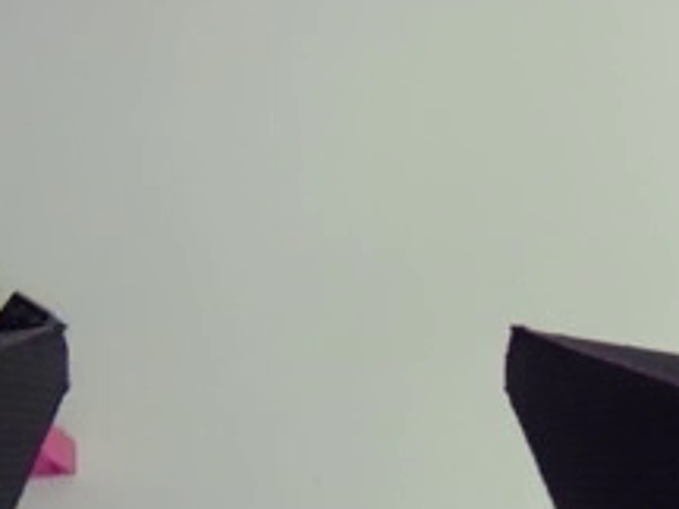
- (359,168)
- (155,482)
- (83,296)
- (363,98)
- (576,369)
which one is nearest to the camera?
(576,369)

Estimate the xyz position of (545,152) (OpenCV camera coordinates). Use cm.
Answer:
(12.9, -6.1, 43.1)

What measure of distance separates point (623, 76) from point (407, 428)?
0.284 meters

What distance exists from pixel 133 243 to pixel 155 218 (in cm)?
2.1

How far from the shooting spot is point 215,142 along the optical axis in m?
0.453

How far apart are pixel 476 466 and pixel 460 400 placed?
1.40 inches

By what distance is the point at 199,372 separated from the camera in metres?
0.372

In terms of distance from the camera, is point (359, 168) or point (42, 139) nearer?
point (359, 168)

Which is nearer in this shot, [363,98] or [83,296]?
[83,296]

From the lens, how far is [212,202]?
429 millimetres

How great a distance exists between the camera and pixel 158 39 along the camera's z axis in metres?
0.509

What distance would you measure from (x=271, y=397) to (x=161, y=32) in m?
0.302

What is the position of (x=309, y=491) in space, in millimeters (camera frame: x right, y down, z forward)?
(-13, 116, 336)

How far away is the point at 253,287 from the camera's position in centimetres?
39.7

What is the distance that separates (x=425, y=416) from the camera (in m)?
0.352

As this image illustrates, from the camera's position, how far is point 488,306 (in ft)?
1.248

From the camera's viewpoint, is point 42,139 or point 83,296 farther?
point 42,139

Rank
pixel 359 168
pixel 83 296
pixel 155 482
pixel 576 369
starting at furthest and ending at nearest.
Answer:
pixel 359 168 → pixel 83 296 → pixel 155 482 → pixel 576 369

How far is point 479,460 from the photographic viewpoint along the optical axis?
0.338 m

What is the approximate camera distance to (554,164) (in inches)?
16.70

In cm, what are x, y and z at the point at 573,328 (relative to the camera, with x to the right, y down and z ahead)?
(12.5, 4.2, 37.0)

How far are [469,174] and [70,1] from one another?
14.46 inches

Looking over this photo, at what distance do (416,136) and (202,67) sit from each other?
164 mm
